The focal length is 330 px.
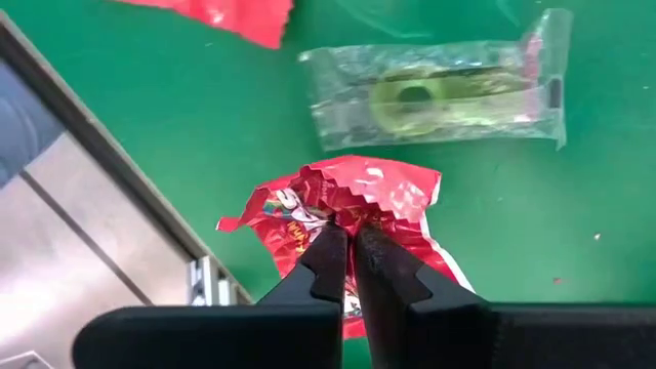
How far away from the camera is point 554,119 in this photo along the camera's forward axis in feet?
0.335

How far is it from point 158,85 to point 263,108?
48 mm

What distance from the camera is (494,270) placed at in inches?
5.32

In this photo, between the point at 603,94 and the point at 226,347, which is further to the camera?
the point at 603,94

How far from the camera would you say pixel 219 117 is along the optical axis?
13.7 cm

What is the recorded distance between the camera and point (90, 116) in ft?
0.513

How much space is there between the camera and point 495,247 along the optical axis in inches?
5.12

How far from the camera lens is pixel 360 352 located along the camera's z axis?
182 millimetres

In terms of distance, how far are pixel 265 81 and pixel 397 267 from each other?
85mm

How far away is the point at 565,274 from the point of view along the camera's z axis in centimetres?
12.7

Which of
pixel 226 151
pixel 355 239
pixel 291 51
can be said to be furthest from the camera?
pixel 226 151

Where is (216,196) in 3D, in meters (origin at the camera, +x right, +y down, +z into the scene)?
(-0.053, 0.006, 0.158)

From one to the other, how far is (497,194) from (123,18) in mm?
156

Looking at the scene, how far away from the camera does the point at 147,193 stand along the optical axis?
17.1 centimetres

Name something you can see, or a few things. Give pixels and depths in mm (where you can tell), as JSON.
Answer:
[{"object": "clear greenish candy", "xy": [441, 97]}, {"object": "red candy", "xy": [338, 209], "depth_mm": 103}, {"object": "metal rail", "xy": [109, 146], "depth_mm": 162}]

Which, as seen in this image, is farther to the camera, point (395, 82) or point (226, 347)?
point (395, 82)

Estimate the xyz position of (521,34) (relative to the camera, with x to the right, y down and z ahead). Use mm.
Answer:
(55, -42, 94)

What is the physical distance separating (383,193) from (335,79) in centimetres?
4.3
